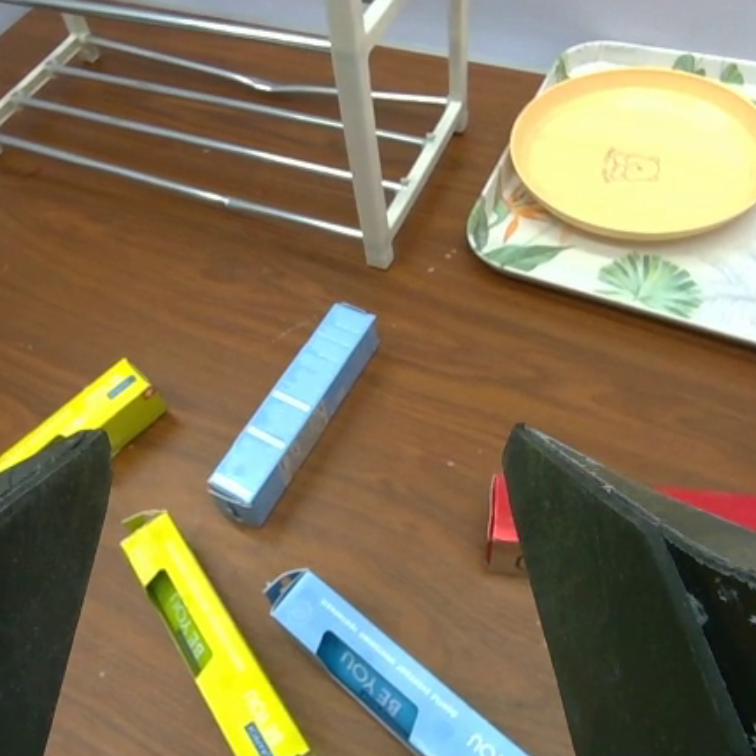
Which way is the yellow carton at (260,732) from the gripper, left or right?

Left.

